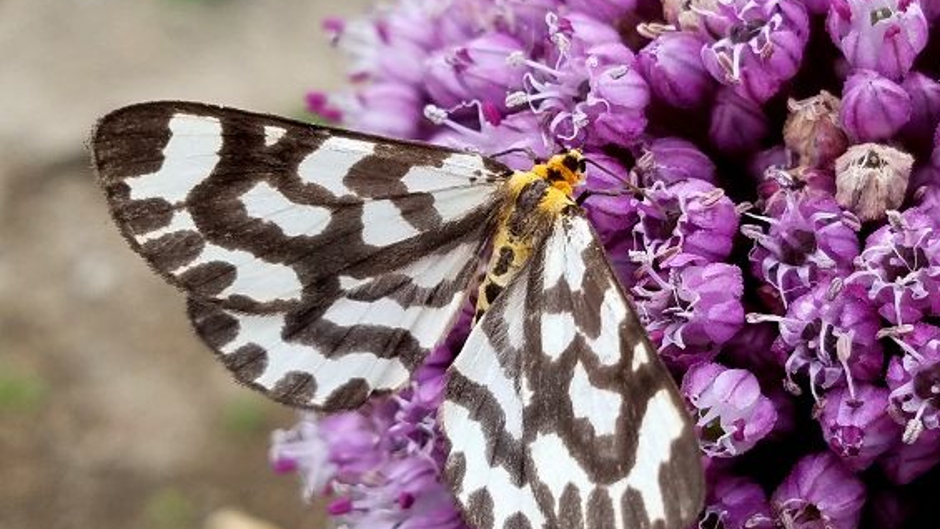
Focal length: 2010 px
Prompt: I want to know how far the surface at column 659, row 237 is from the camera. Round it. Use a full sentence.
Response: From the lens, the surface at column 659, row 237 is about 13 cm away.

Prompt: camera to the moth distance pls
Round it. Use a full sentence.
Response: The estimated depth of the moth from the camera is 13 cm.

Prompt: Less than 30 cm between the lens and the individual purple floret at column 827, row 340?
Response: yes

